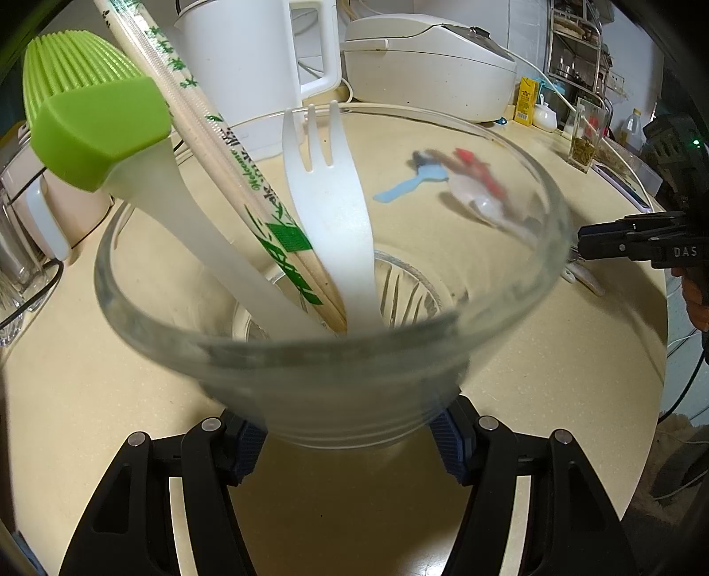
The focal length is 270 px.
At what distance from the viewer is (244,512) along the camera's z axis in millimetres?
86

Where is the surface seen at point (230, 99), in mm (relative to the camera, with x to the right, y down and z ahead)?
(-131, -226, 223)

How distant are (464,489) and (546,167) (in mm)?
428

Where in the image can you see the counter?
(111,399)

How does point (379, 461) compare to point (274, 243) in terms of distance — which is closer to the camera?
point (274, 243)

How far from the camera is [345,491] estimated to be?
0.094m

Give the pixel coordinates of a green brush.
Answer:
(95, 129)

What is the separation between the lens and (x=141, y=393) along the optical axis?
0.121 m

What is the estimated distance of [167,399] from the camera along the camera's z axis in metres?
0.119

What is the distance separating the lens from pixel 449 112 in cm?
33.6

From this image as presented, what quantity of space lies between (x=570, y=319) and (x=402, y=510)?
155 mm

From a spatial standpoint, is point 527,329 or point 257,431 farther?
point 527,329

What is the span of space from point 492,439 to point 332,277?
69 millimetres

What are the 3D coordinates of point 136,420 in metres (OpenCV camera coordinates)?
(-0.121, 0.069, 0.110)

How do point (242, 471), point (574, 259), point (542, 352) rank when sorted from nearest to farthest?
point (242, 471) < point (542, 352) < point (574, 259)

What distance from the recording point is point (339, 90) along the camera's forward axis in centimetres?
47.5

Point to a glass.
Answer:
[328,363]

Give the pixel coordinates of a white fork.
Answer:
(330, 208)

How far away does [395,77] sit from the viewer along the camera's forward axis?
338 mm

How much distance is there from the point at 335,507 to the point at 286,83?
386mm

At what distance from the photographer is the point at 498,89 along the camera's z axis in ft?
0.970
